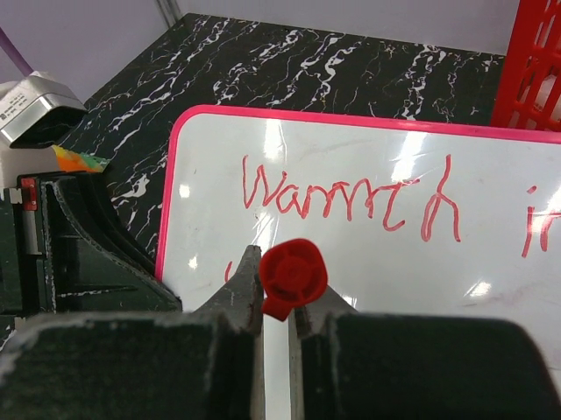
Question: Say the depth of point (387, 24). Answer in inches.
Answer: The distance between the lens and point (387, 24) is 21.6 in.

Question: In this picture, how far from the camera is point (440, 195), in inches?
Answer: Point (440, 195) appears at a camera distance of 7.6 in.

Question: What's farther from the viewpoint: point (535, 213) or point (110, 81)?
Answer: Comparing point (110, 81) and point (535, 213), the more distant object is point (110, 81).

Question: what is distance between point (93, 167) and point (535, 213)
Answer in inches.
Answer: As the crow flies, point (93, 167) to point (535, 213) is 19.4 in.

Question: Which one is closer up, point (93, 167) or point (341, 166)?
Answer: Between point (93, 167) and point (341, 166), the one more in the foreground is point (341, 166).

